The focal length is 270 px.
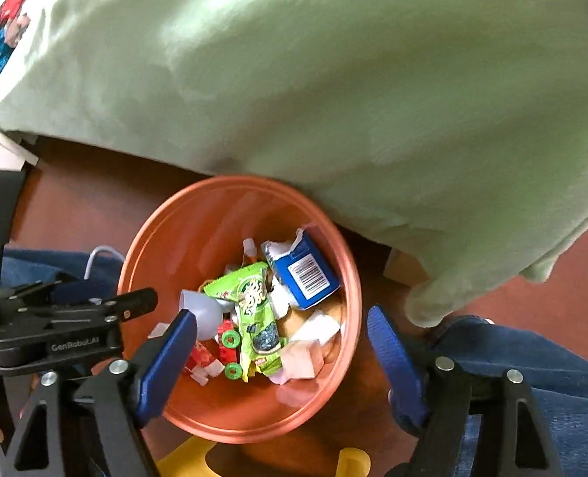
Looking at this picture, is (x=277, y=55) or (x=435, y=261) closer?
(x=277, y=55)

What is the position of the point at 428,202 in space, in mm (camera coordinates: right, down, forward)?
(75, -20, 137)

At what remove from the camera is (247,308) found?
0.283 metres

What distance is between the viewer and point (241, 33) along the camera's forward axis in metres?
0.080

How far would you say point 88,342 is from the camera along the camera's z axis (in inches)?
3.82

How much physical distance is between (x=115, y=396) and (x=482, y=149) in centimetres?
14.4

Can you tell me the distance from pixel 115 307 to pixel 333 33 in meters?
0.166

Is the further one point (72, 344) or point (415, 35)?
point (72, 344)

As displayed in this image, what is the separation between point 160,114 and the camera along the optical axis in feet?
0.582

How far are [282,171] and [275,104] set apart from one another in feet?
0.262

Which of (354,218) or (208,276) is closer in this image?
(354,218)

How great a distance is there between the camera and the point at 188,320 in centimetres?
9.7

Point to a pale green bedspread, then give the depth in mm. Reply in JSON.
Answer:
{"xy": [324, 70], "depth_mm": 83}

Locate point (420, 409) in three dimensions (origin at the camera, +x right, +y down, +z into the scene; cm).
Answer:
(3.5, 4.7, 5.7)

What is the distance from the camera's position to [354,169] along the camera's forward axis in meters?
0.144

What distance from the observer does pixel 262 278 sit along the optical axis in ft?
0.953

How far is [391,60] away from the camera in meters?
0.066

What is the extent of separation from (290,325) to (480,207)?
249mm
